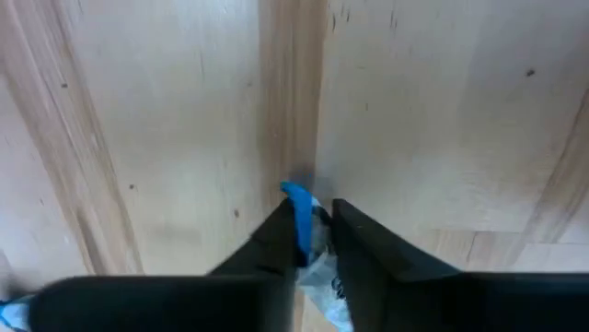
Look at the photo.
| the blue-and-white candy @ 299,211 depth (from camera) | 9.5 cm. |
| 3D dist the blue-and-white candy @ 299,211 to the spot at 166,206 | 5.4 cm. |
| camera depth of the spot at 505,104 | 9.3 cm. |
